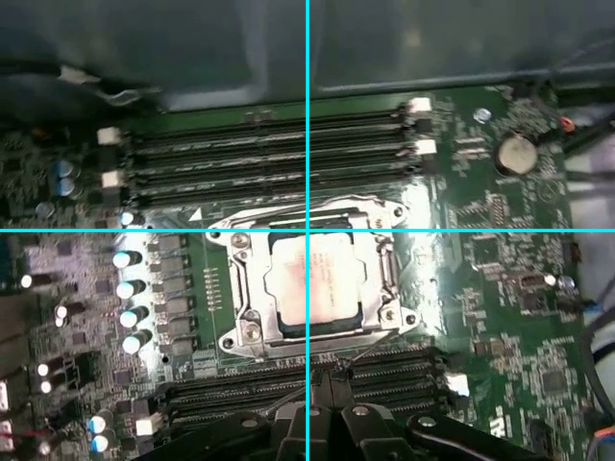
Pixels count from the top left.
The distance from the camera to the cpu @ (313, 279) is 19.0 cm.
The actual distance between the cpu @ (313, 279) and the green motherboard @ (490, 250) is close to 9.8 cm.
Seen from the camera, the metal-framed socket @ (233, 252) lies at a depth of 19.0 cm.
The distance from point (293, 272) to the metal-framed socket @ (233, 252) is 3.1 cm.
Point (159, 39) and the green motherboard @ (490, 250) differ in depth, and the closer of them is point (159, 39).
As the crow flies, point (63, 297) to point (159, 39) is 13.4 cm.
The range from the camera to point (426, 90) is 20.3 cm.
